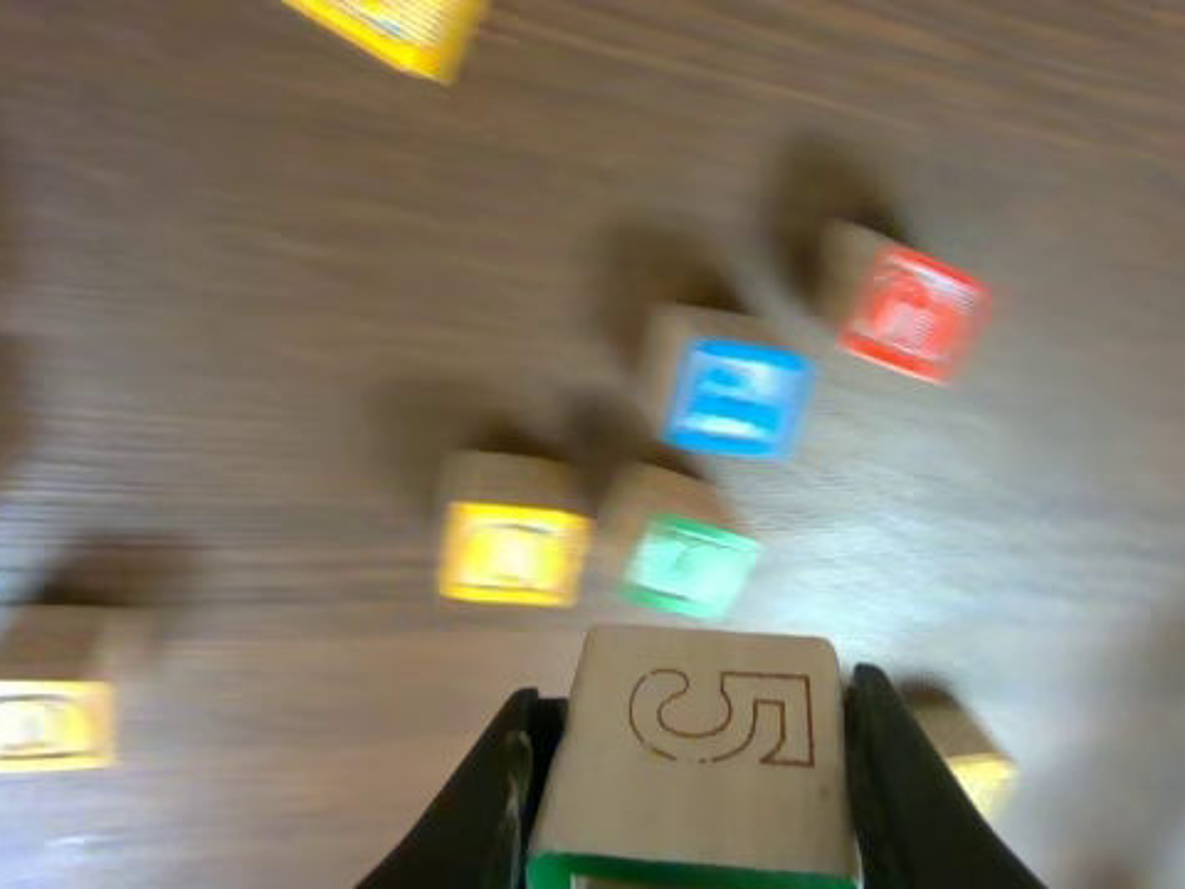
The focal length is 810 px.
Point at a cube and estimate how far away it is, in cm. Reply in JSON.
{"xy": [694, 791], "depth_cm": 7.7}
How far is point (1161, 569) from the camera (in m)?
0.335
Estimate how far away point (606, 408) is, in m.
0.234
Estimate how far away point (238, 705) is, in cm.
24.8
